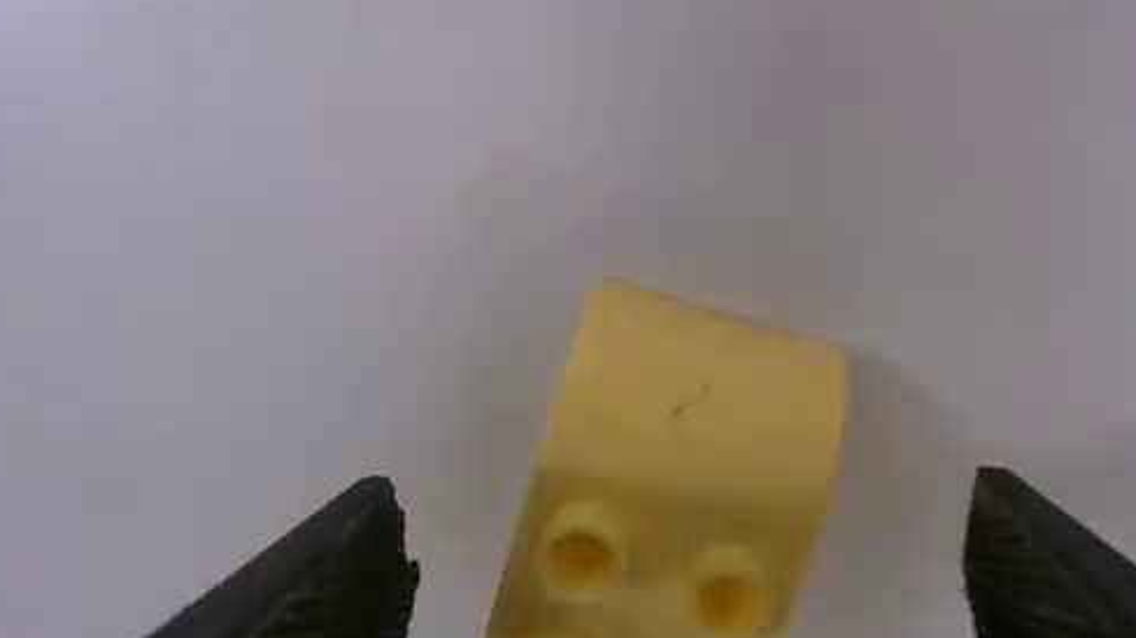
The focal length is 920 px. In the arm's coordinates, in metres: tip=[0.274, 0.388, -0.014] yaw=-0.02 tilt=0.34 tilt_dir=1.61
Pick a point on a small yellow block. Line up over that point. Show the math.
Small yellow block: pixel (680, 487)
Where the gripper would land: (686, 524)
Error right in the picture ~ 0.000 m
Error up in the picture ~ 0.005 m
Picture right, in the arm's axes = (cos(yaw), sin(yaw)) = (cos(-0.02), sin(-0.02)) = (1.000, -0.020)
Picture up, in the arm's axes = (-sin(yaw), cos(yaw)) = (0.020, 1.000)
Move = error right * picture right + error up * picture up = 0.000 * (1.000, -0.020) + 0.005 * (0.020, 1.000) = (0.000, 0.005) m
Goal = tip + move = (0.274, 0.388) + (0.000, 0.005) = (0.274, 0.393) m
Length of the move = sqrt(0.000**2 + 0.005**2) = 0.005 m
Lined up to begin with (within 0.02 m)? 0.005 < 0.02, so yes
